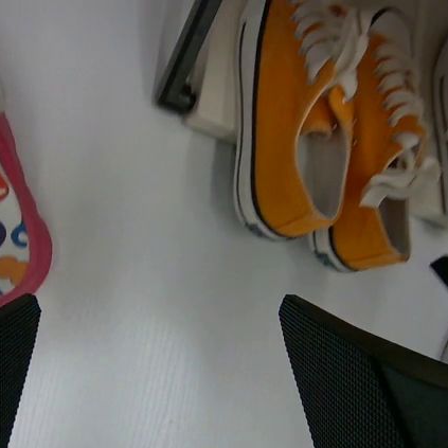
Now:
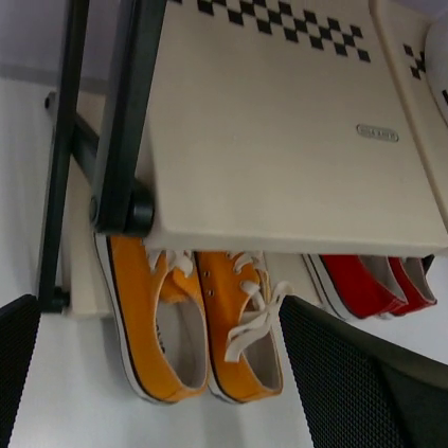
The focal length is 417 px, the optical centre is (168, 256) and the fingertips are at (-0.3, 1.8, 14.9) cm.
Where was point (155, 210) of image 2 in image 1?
out of view
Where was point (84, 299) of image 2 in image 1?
[212, 102]
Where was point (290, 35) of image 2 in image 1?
out of view
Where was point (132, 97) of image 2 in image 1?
out of view
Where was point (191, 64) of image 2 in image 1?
out of view
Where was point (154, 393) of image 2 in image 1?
[267, 218]
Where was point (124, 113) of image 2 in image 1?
out of view
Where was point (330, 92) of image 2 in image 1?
out of view
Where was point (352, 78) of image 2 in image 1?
out of view
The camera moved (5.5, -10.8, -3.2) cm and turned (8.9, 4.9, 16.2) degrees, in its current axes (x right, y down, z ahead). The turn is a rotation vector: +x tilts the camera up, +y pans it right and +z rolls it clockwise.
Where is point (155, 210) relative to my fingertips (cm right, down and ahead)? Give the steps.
Match in image 1: out of view, so can't triangulate
Depth ~ 20.3 cm
Right of the camera = (x - centre x) * depth / focal length = (155 - 168) * 20.3 / 417 = -0.6 cm
Down from the camera = (y - centre y) * depth / focal length = (210 - 256) * 20.3 / 417 = -2.2 cm
Offset = (right, down, depth) - fingertips = (-0.6, -2.2, 20.3) - (-0.3, 1.8, 14.9) = (-0.3, -4.0, 5.4) cm
Between the fingers? no
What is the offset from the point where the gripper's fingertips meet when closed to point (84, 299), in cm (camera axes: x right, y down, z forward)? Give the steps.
Match in image 1: (212, 102)
Lens distortion: small
With the camera's turn undone = (212, 102) rotated by (-8.9, -4.9, -16.2) degrees = (142, 171)
Shift in y = 171 - 299 = -128 px
Pixels from centre = 171 - 256 = -85 px
Depth = (focal length * move down - pixels from centre * move ahead) / shift = (417 * (-10.8) - (-85) * (-3.2)) / (-128) = (-4503.6 - 272) / (-128) = -4775.6 / (-128) = 37.3 cm
Right of the camera = (x - centre x) * depth / focal length = (84 - 168) * 37.3 / 417 = -7.5 cm
Down from the camera = (y - centre y) * depth / focal length = (299 - 256) * 37.3 / 417 = 3.8 cm
Offset = (right, down, depth) - fingertips = (-7.5, 3.8, 37.3) - (-0.3, 1.8, 14.9) = (-7.2, 2.0, 22.4) cm
Between the fingers? no
